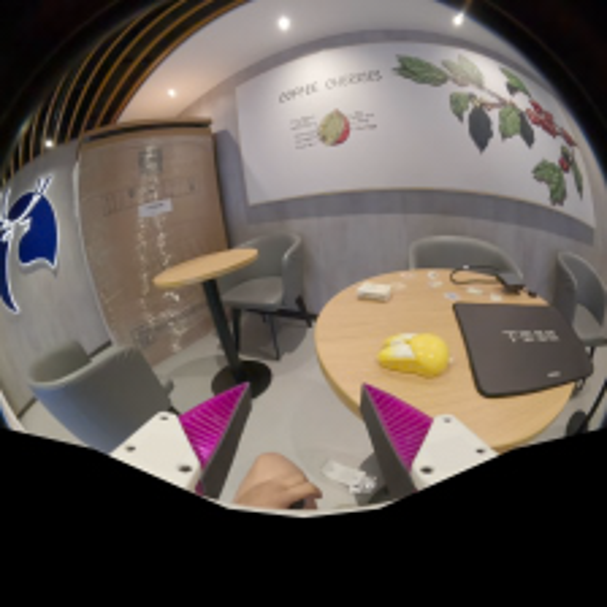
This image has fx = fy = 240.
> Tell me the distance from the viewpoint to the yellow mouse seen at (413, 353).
25.7 centimeters
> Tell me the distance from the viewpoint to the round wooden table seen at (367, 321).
40.1 centimeters
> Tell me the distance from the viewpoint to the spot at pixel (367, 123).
112.2 centimeters
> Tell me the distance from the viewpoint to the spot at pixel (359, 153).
125.1 centimeters
